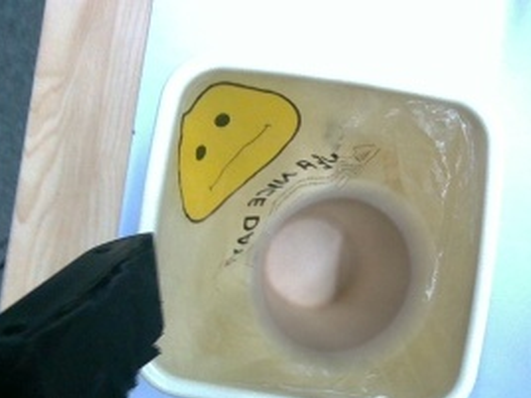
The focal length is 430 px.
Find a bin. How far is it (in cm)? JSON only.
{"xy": [478, 246], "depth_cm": 19.5}
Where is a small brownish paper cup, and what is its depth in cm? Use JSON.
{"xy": [335, 272], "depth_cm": 32.8}
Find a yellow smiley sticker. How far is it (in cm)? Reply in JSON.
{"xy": [228, 139], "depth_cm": 23.6}
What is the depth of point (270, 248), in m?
0.314
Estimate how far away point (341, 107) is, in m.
0.218
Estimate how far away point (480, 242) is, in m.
0.194
